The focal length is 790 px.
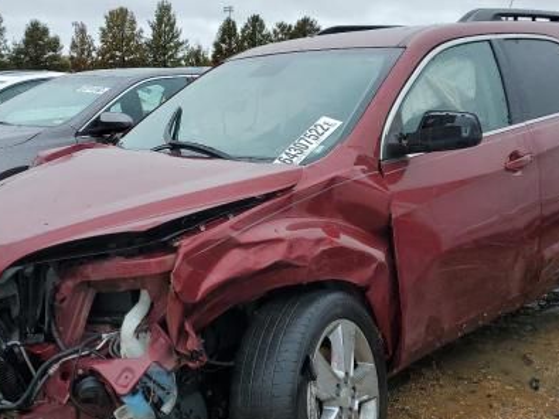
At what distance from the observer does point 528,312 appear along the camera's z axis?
5357mm

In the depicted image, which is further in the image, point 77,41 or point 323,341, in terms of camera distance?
point 77,41

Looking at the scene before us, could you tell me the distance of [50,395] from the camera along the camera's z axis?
8.27 ft

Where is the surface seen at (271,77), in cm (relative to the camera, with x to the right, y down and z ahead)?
(-4, -65, 391)

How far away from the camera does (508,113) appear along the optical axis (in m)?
4.00

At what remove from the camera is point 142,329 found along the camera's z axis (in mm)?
2574

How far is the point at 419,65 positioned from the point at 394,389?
5.26 feet

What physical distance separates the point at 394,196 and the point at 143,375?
1.29 meters

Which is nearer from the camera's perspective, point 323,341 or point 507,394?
point 323,341

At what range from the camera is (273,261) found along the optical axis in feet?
8.88

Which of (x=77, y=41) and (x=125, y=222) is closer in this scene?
(x=125, y=222)

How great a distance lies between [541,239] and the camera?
160 inches

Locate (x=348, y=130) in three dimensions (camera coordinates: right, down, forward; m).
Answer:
(0.28, -0.32, 3.24)

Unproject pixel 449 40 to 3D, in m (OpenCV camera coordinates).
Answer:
(0.81, -0.81, 3.82)

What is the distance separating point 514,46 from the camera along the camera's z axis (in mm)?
4276

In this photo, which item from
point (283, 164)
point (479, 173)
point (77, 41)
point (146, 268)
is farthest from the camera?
point (77, 41)

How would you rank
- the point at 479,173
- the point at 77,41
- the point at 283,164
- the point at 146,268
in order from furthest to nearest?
the point at 77,41 > the point at 479,173 > the point at 283,164 > the point at 146,268

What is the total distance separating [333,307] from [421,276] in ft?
1.90

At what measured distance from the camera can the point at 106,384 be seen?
2449 millimetres

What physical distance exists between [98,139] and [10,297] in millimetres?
3721

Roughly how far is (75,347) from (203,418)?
67 cm

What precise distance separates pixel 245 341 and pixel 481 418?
57.3 inches

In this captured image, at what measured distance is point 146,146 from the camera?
382cm
